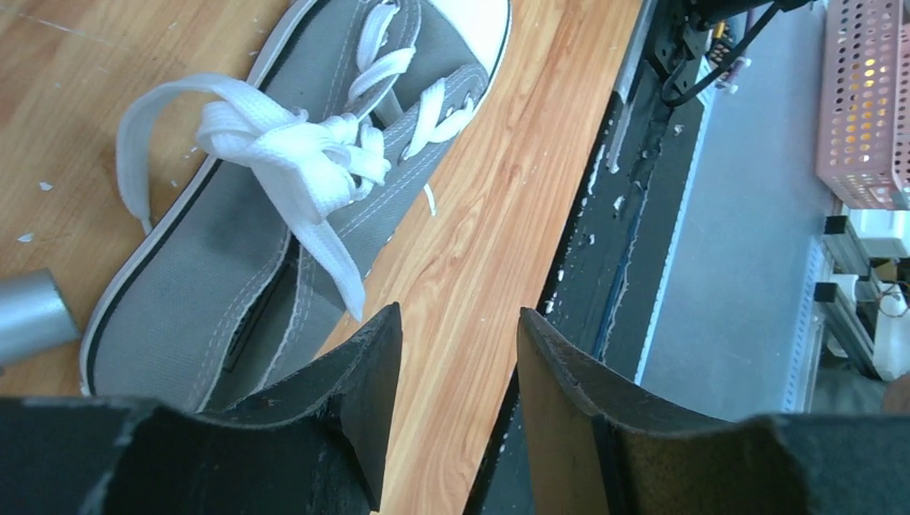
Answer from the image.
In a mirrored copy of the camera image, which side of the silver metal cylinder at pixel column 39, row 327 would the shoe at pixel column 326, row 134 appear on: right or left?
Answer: left
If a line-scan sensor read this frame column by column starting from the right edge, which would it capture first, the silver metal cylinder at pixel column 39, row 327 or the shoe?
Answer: the shoe
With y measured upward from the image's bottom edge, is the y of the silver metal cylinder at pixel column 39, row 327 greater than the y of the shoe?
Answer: no
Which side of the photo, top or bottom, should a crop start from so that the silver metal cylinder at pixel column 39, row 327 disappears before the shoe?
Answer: bottom
